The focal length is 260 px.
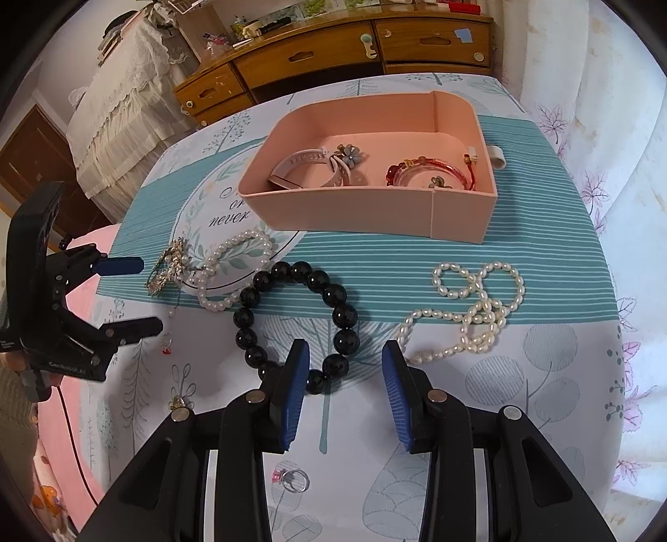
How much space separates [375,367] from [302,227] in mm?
117

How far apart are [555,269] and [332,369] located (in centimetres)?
16.5

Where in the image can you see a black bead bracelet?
(296, 317)

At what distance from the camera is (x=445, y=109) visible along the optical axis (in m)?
0.177

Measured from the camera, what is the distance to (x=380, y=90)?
0.272m

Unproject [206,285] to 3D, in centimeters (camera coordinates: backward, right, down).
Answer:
(-20.6, -12.3, -0.1)

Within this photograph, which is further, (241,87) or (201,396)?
(241,87)

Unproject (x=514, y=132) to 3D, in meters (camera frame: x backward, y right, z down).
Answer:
(-0.190, 0.179, -0.162)

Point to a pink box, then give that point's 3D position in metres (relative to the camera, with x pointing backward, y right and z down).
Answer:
(375, 204), at (-0.150, 0.019, -0.050)

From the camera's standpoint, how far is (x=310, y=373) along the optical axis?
0.141 metres

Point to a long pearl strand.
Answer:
(471, 309)

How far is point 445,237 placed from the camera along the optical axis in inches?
6.38

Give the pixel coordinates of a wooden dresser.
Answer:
(334, 54)

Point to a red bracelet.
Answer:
(430,175)

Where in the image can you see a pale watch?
[309, 167]

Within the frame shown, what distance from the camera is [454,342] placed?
13.8 cm

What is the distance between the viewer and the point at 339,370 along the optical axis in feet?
0.457

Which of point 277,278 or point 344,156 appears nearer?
point 277,278

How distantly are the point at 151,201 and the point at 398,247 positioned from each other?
0.410m

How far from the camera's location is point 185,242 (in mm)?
241

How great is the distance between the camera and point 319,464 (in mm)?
128

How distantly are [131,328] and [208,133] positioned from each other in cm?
39.6

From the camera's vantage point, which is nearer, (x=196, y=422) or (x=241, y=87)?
(x=196, y=422)
